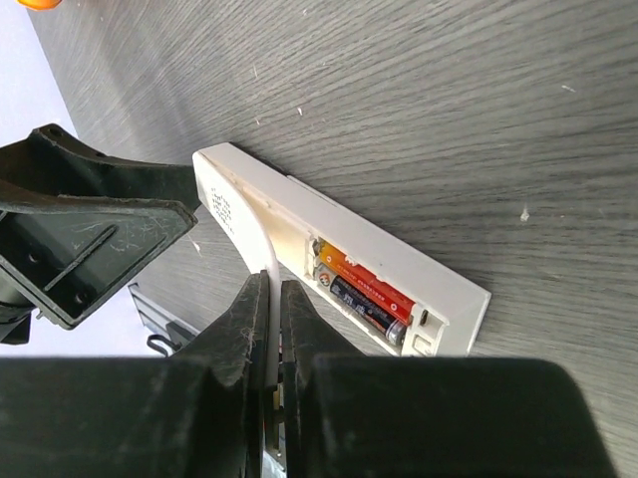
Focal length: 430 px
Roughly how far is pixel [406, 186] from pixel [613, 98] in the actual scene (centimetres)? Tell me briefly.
Measured in 3D, the distance from pixel [406, 186] to pixel [613, 98] is 6.3 cm.
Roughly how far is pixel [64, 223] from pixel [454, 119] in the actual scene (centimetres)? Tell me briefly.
Measured in 3D, the distance from pixel [64, 223] to pixel [454, 119] is 17.8 cm.
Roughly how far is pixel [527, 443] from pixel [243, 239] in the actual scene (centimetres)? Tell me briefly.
Measured in 3D, the distance from pixel [527, 443] to pixel [243, 239] is 15.1 cm.
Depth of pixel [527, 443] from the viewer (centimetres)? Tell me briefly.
Seen from the camera, pixel [527, 443] lies at a depth of 3.1 cm.
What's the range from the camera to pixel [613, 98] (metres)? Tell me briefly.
The estimated depth of pixel [613, 98] from the camera is 0.094 m.
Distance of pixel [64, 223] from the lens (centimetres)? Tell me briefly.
Pixel [64, 223] lies at roughly 19.7 cm from the camera.
